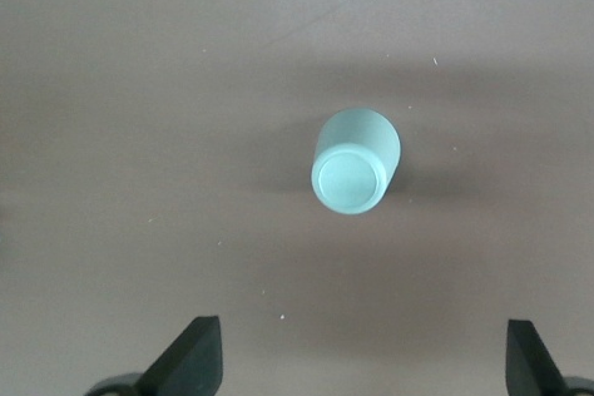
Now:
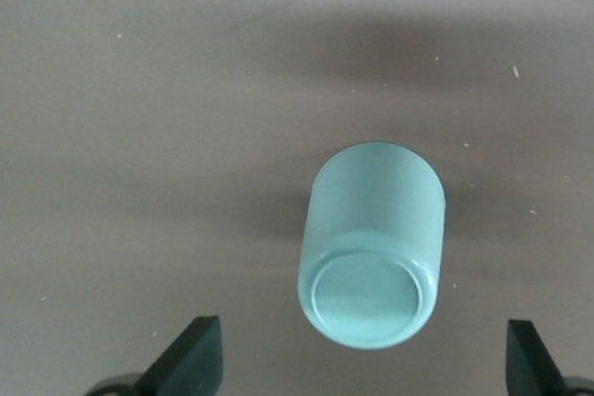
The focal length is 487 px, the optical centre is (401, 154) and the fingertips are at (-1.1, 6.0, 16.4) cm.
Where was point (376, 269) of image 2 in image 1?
[353, 164]
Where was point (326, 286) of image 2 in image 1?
[326, 175]
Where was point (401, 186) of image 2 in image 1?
[371, 126]
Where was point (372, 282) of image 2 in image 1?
[351, 171]
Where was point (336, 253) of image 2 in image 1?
[331, 156]
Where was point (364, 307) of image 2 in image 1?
[347, 186]
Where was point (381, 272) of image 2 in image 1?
[356, 165]
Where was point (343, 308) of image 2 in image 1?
[336, 187]
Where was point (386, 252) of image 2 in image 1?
[359, 154]
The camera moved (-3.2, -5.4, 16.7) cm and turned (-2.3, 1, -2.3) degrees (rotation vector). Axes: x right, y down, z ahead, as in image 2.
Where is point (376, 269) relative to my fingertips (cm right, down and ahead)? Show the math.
In image 1: (353, 164)
Lens distortion: small
Without the rotation = (353, 164) rotated by (2.3, -1, 2.3) degrees = (344, 142)
Shift in y = 142 − 269 = -127 px
Pixels from centre = 142 − 154 = -12 px
Depth = (focal length × move down − pixels from centre × move ahead) ÷ shift = (487 × (-5.4) − (-12) × 16.7) ÷ (-127) = (-2629.8 − (-200.4)) ÷ (-127) = -2429.4 ÷ (-127) = 19.1 cm
Right of the camera = (x − centre x) × depth ÷ focal length = (376 − 401) × 19.1 ÷ 487 = -1.0 cm
Down from the camera = (y − centre y) × depth ÷ focal length = (269 − 154) × 19.1 ÷ 487 = 4.5 cm
From the fingertips = (right, down, depth) − fingertips = (-1.0, 4.5, 19.1) − (-1.1, 6.0, 16.4) = (0.1, -1.5, 2.7) cm
Between the fingers? no
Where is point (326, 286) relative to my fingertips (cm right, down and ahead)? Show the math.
In image 1: (326, 175)
Lens distortion: small
Without the rotation = (326, 175) rotated by (2.3, -1, 2.3) degrees = (317, 152)
Shift in y = 152 − 286 = -134 px
Pixels from centre = 152 − 154 = -2 px
Depth = (focal length × move down − pixels from centre × move ahead) ÷ shift = (487 × (-5.4) − (-2) × 16.7) ÷ (-134) = (-2629.8 − (-33.4)) ÷ (-134) = -2596.4 ÷ (-134) = 19.4 cm
Right of the camera = (x − centre x) × depth ÷ focal length = (326 − 401) × 19.4 ÷ 487 = -3.0 cm
Down from the camera = (y − centre y) × depth ÷ focal length = (286 − 154) × 19.4 ÷ 487 = 5.3 cm
From the fingertips = (right, down, depth) − fingertips = (-3.0, 5.3, 19.4) − (-1.1, 6.0, 16.4) = (-1.9, -0.7, 3.0) cm
Between the fingers? no
